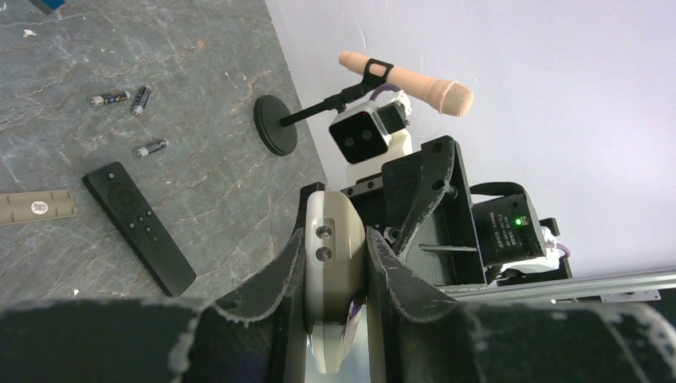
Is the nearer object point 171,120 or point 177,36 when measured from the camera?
point 171,120

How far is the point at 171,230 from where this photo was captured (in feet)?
1.278

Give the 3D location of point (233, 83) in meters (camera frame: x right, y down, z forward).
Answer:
(-0.180, -0.178, 0.564)

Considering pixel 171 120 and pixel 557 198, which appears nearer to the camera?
pixel 171 120

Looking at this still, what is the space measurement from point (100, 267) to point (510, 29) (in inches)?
30.15

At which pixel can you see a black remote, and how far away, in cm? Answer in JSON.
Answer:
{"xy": [139, 227], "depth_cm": 34.2}

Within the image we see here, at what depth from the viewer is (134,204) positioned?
13.43 inches

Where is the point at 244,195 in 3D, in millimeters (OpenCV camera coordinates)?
(-150, 6, 519)

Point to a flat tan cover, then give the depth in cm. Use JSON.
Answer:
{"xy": [35, 207], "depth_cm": 27.6}

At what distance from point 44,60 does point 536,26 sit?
2.497 ft

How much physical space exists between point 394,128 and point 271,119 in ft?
1.249

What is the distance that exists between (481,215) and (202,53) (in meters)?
0.454

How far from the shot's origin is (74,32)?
34.2 centimetres

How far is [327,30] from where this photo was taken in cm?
77.9

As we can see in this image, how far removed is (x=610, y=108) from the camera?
65.9 centimetres

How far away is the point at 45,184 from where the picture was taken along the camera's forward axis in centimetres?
28.7

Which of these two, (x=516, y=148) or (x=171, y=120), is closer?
(x=171, y=120)

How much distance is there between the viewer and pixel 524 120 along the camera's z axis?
2.326 feet

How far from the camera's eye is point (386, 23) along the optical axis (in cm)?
73.8
